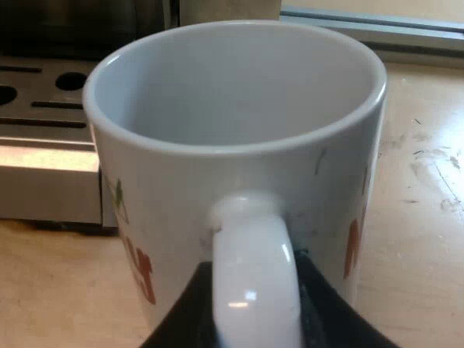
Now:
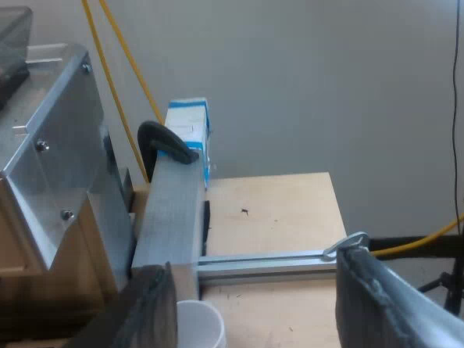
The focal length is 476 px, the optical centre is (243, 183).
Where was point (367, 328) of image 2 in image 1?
on the gripper
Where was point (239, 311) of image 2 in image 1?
hidden
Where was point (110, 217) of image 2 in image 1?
out of view
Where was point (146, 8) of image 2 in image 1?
out of view
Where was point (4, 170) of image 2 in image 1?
out of view
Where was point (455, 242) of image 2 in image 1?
out of view
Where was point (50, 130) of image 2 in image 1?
out of view
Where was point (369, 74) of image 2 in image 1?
out of view
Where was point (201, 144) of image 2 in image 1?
out of view
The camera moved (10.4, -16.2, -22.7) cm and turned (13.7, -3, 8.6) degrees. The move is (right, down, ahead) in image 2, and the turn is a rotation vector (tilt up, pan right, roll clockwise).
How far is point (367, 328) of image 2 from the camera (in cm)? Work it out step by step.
Same point in image 1: it moves with the camera, so can't triangulate
Estimated depth ~ 10.0 cm
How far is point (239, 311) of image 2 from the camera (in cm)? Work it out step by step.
Same point in image 1: hidden, so can't triangulate
Estimated depth ~ 63.1 cm
